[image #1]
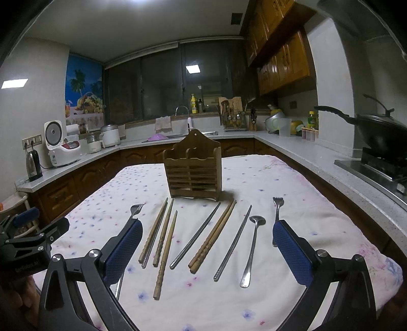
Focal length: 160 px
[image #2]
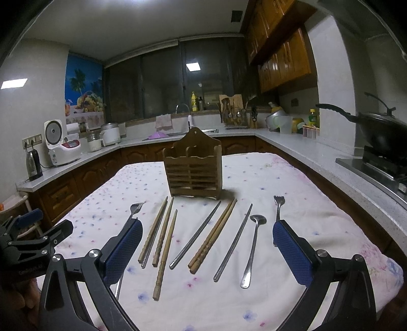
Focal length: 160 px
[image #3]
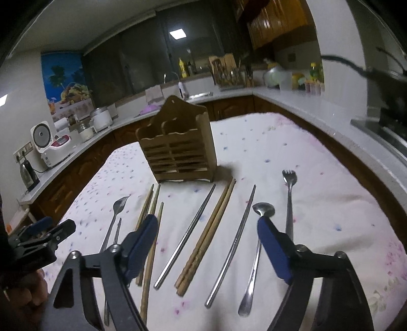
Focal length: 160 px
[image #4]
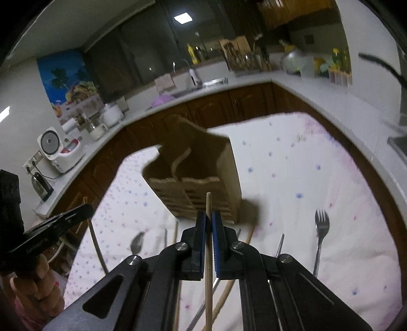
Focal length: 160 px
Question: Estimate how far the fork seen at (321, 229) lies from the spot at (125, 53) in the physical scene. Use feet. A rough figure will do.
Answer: 8

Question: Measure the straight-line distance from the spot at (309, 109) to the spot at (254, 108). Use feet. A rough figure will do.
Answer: 2

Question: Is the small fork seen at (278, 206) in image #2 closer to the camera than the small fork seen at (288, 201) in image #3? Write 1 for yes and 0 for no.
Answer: 0

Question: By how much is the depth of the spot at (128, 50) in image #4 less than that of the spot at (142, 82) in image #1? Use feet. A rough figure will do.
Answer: 2

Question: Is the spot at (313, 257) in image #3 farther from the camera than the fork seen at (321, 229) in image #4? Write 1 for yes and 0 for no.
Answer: 0

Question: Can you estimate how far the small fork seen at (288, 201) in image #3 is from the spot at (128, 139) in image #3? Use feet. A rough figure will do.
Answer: 5

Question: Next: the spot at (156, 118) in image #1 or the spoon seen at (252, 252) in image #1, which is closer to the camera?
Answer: spoon seen at (252, 252) in image #1

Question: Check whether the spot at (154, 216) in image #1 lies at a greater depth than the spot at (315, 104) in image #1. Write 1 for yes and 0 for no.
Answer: 0

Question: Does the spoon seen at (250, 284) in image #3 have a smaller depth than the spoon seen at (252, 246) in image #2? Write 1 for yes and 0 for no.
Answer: 1

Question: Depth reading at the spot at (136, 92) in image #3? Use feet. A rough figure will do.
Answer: 6

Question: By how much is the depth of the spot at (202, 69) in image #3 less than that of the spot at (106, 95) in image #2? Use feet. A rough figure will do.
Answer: 1

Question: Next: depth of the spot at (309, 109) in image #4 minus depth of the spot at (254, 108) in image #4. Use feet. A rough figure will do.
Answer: -2

